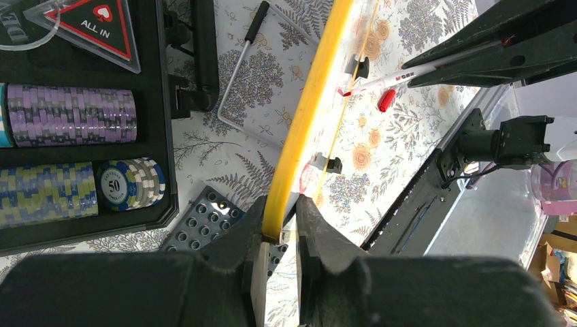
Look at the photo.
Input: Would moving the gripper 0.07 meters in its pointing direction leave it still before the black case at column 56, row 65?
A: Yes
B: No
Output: A
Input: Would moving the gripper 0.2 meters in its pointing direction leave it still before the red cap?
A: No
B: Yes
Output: B
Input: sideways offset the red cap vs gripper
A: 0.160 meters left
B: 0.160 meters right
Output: B
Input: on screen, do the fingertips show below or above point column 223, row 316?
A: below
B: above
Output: B
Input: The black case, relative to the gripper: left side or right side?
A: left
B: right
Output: A
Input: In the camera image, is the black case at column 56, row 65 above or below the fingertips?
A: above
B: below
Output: A
